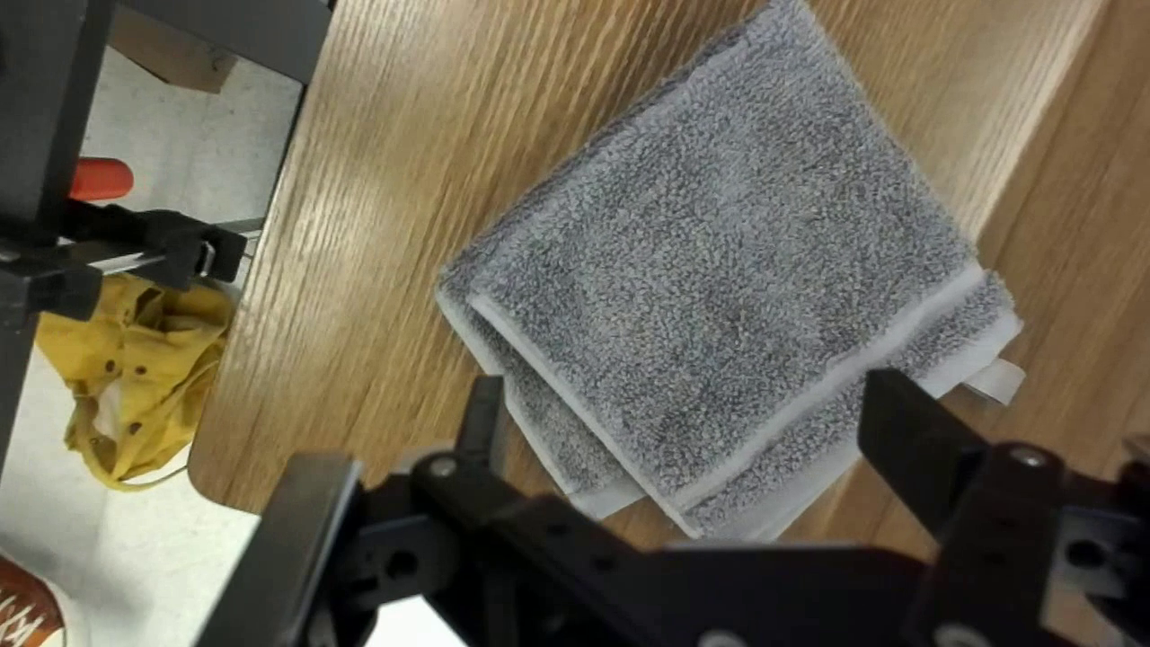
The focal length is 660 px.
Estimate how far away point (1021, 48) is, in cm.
27.1
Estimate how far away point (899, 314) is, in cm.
25.5
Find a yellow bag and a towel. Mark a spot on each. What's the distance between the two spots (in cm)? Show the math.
Yellow bag: pixel (148, 378), depth: about 78.7 cm
Towel: pixel (718, 243), depth: about 24.0 cm
Offset in the image plane: about 57.2 cm
Depth offset = 78.7 - 24.0 = 54.7 cm
Straight-line distance = sqrt(offset in the image plane^2 + depth offset^2) = sqrt(57.2^2 + 54.7^2) = 79.1 cm
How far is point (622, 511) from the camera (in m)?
0.290
